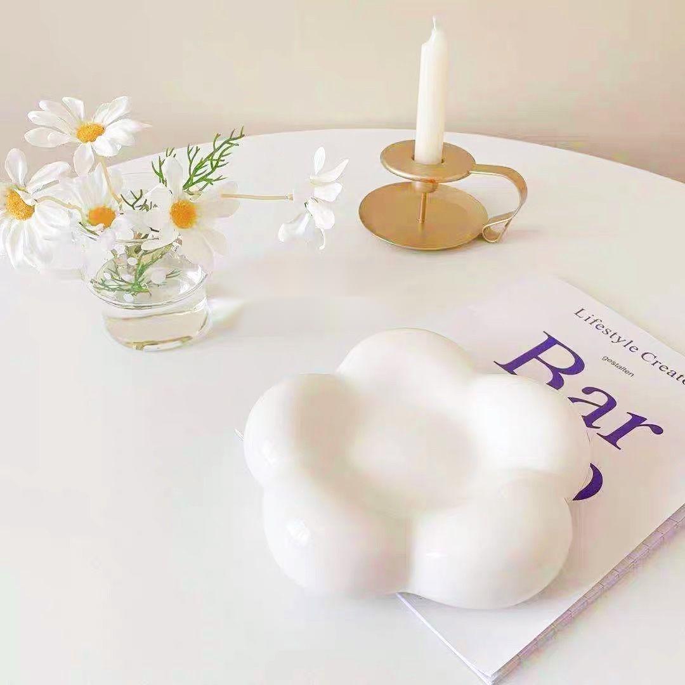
Query: Width of the clear glass vase at 145,292 please. Round it.
Result: 8 cm
Query: need width of the brass candle holder at 434,200
Round it.
Result: 8 cm
Query: Before I do anything, I need to know how wide the white taper candle at 431,97 is. Round it.
Result: 2 cm
Query: Determine the physical width of the cloud-shaped white ceramic dish at 417,474. Round it.
Result: 18 cm
Query: Estimate, in the real 3D scene, the distance from the white taper candle at 431,97 to the white daisy flower at 84,129. Round it.
Result: 27 cm
Query: From where this photo was taken, how far away is the brass candle holder at 434,200? Round it.
Result: 95 cm
